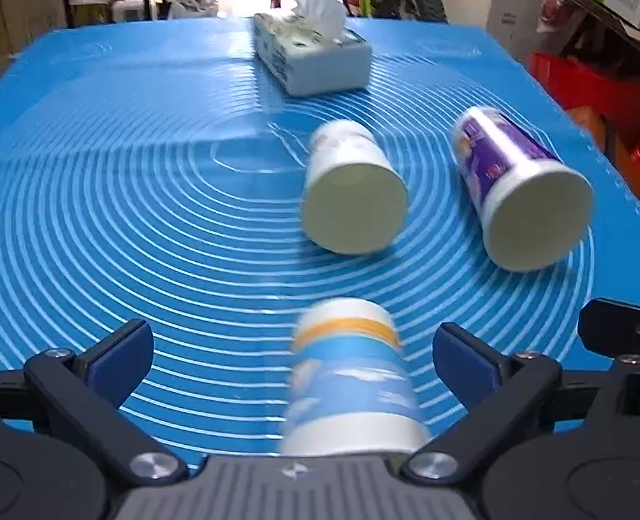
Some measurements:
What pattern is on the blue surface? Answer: It has rings of thin, pale curved lines.
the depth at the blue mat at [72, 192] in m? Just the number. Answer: 0.326
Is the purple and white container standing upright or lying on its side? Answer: It is lying on its side.
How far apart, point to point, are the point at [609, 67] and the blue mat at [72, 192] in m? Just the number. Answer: 1.301
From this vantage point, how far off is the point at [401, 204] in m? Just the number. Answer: 0.282
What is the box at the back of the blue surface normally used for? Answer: Holding and dispensing tissues
